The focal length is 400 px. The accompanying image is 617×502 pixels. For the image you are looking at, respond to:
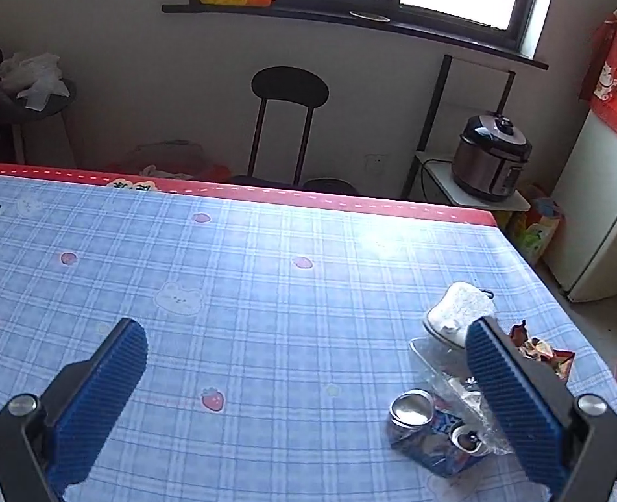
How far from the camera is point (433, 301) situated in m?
0.574

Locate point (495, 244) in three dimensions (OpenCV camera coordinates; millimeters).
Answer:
(351, -7, 696)

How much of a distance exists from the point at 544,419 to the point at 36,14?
1554mm

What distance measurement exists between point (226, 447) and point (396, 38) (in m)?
1.389

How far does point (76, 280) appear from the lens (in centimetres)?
49.6

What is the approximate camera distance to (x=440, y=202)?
1.486m

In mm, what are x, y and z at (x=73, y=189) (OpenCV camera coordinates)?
(-430, -103, 636)

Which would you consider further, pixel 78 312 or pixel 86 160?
pixel 86 160

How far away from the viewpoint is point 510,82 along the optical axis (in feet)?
4.789

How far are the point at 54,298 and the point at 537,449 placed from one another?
1.830 ft

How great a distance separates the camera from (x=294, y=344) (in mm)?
488

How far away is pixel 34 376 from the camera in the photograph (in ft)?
1.237

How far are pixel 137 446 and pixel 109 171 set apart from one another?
128.0cm

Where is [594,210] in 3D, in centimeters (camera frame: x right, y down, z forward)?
(131.4, -15.1, 148.9)

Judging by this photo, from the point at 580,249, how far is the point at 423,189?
0.853 m

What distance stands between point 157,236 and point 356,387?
36.8 centimetres

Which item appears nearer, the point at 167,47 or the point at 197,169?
the point at 167,47

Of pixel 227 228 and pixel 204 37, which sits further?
pixel 204 37

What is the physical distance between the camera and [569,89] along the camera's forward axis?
1505mm

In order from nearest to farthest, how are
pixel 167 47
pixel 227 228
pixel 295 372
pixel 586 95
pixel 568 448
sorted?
1. pixel 568 448
2. pixel 295 372
3. pixel 227 228
4. pixel 167 47
5. pixel 586 95

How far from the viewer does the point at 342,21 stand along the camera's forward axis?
120.1 centimetres

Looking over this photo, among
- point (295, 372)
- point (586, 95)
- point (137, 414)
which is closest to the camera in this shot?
point (137, 414)

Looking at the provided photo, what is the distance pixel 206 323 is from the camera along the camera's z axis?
0.490m
